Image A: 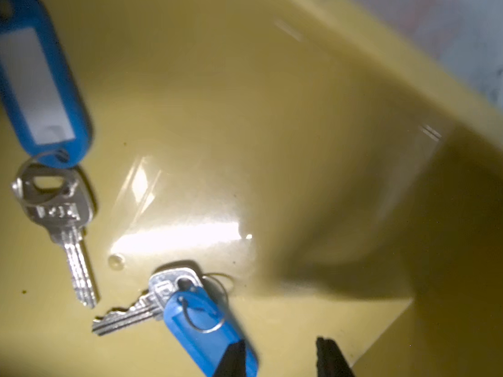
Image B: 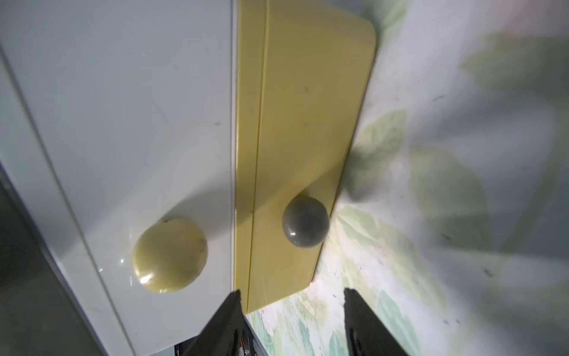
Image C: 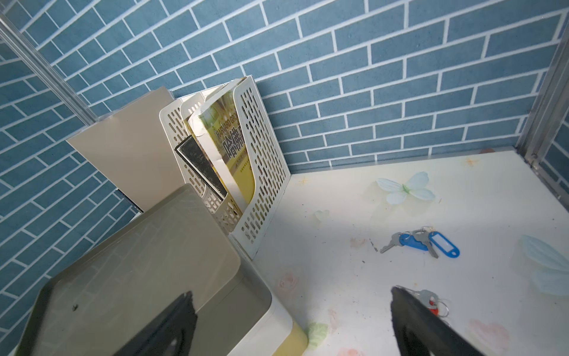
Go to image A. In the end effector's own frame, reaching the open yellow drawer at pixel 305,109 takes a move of 0.9 centimetres right, 6.4 centimetres up and 2.8 centimetres forward.
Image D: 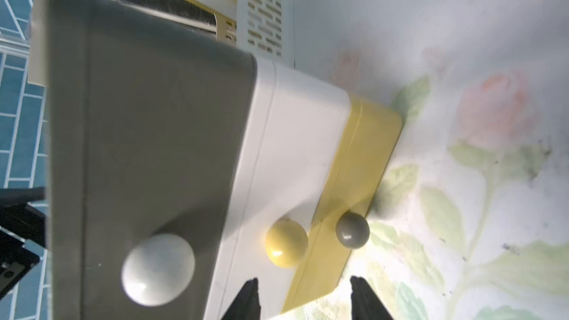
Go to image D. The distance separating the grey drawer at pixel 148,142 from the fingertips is 8.6 centimetres.
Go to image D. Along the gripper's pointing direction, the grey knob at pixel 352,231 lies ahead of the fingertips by 8.1 centimetres.
